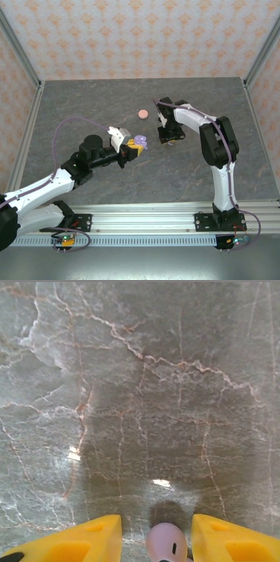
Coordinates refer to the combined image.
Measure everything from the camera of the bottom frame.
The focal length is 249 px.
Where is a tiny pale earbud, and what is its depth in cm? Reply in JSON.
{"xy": [165, 547], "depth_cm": 8.5}
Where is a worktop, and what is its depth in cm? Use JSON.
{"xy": [141, 377], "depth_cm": 7.1}
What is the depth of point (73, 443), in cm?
8.1
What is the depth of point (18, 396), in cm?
7.5
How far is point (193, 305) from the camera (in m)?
0.062
